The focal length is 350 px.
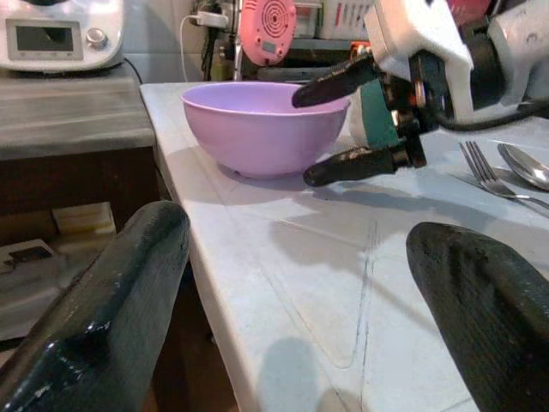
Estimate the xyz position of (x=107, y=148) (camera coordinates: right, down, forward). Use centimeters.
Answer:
(-19.6, -6.6, 40.2)

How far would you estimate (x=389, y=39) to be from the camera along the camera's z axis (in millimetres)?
173

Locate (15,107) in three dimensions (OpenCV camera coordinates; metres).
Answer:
(-0.362, -0.136, 0.480)

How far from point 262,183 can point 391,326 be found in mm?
163

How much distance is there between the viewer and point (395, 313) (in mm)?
165

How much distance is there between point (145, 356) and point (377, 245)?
0.553 ft

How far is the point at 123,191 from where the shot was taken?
449 mm

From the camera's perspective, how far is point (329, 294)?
0.18m

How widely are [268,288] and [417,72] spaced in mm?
132

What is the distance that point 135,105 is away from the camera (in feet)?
1.70

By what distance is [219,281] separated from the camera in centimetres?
18.6

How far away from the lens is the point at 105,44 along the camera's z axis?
0.68 m

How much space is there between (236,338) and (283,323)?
0.077ft

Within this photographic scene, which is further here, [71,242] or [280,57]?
[71,242]

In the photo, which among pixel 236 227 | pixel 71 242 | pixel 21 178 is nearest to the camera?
pixel 236 227

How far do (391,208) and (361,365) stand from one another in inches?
5.59

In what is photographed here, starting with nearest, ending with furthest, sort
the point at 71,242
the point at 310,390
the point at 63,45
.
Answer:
the point at 310,390, the point at 63,45, the point at 71,242

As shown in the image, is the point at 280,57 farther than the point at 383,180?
Yes

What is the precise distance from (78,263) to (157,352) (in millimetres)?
919

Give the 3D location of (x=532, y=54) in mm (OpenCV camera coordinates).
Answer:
(142, -84, 193)

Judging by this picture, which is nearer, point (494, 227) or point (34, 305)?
point (494, 227)

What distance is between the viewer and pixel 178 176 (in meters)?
0.30

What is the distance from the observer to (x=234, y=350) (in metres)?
0.16
